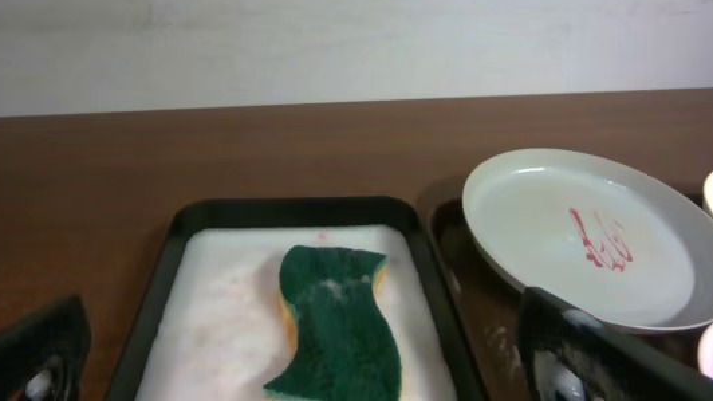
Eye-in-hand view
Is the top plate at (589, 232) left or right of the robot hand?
right
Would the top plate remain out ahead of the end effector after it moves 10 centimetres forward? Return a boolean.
true
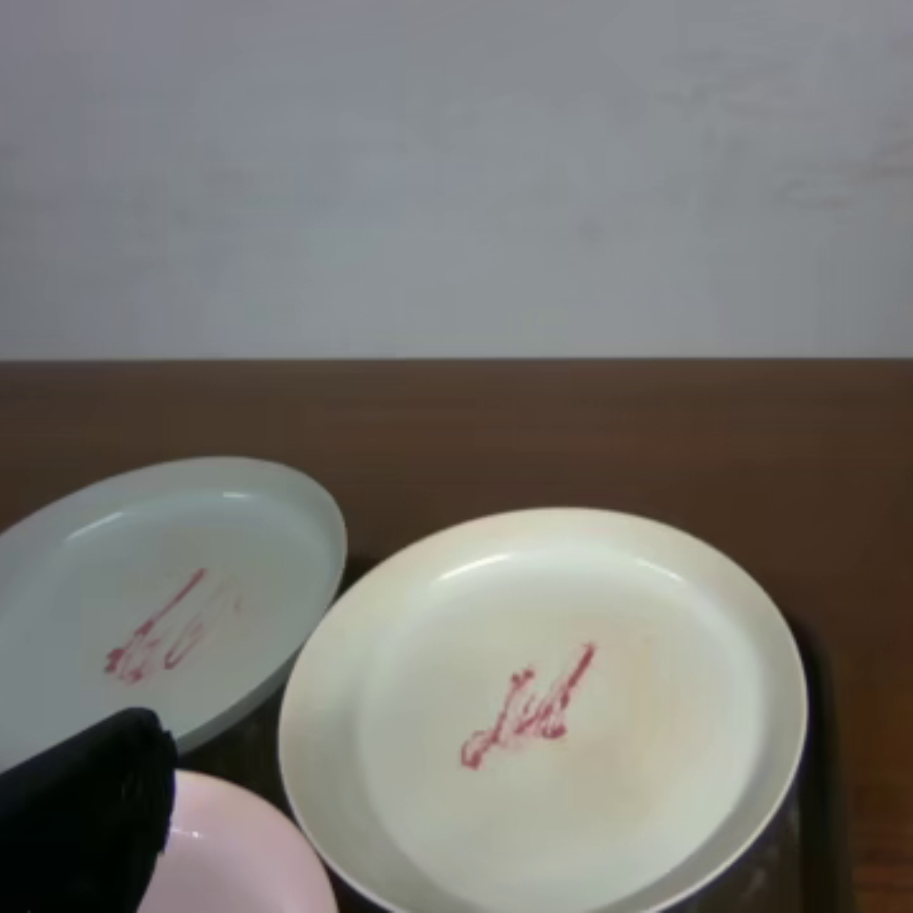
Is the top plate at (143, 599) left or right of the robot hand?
left
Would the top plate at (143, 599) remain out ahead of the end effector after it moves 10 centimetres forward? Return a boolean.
true
